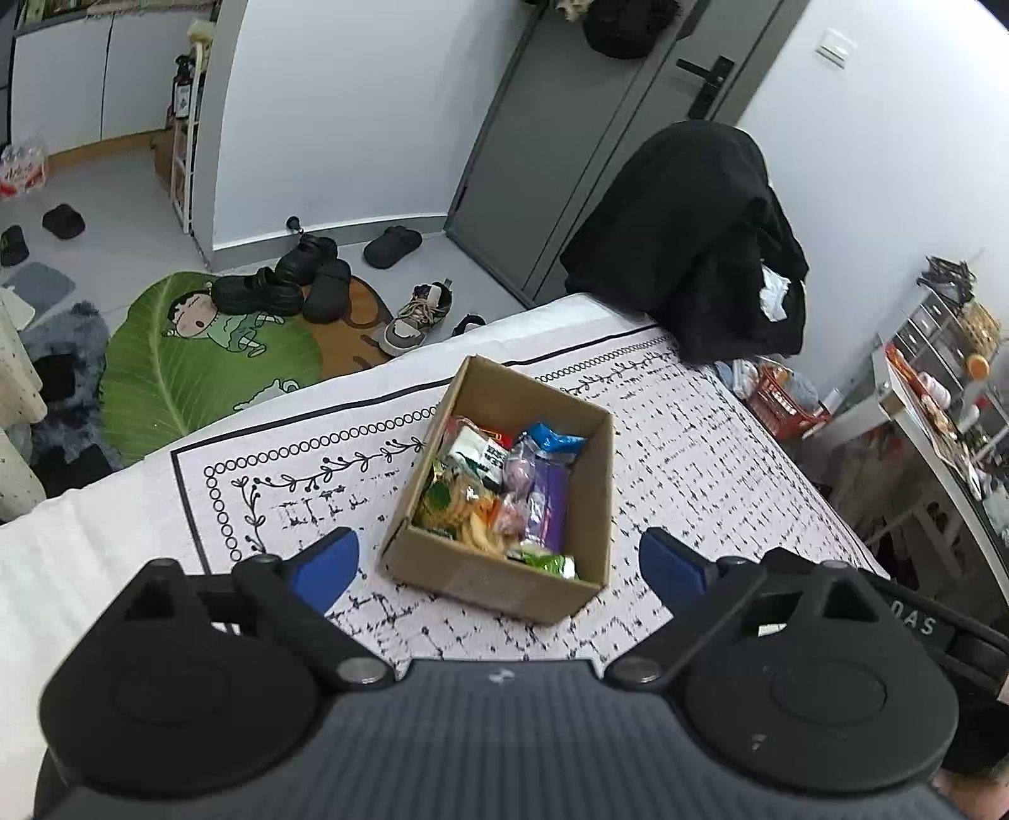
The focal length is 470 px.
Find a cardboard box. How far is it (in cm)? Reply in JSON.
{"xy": [502, 400], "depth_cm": 46.1}
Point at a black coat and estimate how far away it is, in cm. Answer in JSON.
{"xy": [678, 240], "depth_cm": 65.9}
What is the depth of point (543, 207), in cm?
139.9
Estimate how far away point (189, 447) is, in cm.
35.0
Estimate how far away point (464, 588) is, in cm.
33.1
